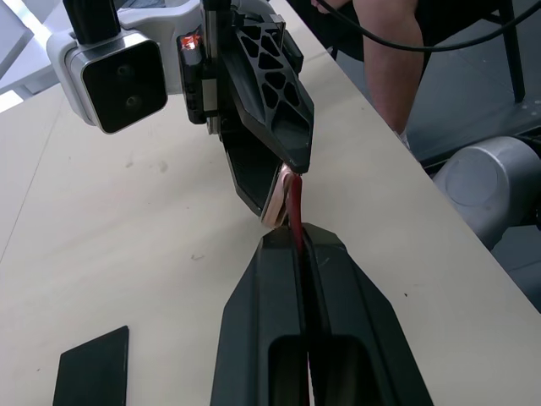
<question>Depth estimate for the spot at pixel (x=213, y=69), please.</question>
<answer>~15.7 cm.</answer>
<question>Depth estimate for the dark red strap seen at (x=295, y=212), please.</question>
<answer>~9.4 cm.</answer>
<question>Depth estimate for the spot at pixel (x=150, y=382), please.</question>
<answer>~20.7 cm.</answer>
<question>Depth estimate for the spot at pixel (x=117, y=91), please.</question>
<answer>~16.0 cm.</answer>
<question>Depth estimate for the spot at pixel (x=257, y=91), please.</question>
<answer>~12.4 cm.</answer>
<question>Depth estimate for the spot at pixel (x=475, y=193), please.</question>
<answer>~33.1 cm.</answer>
